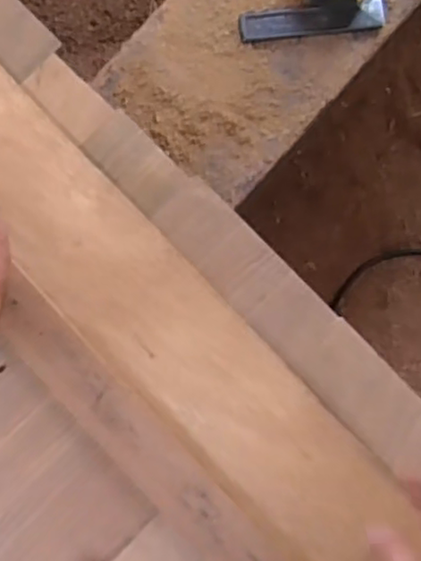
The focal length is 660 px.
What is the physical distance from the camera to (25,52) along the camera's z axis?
1.776 feet

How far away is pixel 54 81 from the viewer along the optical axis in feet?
1.78

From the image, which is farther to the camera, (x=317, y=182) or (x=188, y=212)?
(x=317, y=182)

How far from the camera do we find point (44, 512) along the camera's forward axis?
556mm

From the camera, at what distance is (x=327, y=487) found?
540mm

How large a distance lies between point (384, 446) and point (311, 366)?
8.2 cm

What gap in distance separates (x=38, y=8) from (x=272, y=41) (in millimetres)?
542

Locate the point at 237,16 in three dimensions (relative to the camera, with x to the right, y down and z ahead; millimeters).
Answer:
(25, -242, 581)

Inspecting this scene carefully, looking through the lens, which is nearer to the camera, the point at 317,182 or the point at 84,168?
the point at 84,168

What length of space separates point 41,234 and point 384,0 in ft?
1.22

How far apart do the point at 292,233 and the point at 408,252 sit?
8.28 inches

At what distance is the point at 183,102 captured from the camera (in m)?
0.58

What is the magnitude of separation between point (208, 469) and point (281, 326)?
0.12m

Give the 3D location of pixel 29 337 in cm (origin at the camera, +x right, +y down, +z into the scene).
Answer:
(-14.3, 4.3, 54.0)

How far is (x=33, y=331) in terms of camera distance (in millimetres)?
539

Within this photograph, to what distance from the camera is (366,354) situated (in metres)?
0.55

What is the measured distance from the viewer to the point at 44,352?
1.771ft

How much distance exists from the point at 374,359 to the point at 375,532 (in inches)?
5.29

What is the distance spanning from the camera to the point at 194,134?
0.58 meters

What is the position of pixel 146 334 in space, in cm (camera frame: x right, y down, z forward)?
(-5.1, 4.1, 54.4)

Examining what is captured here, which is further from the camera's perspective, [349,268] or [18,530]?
[349,268]
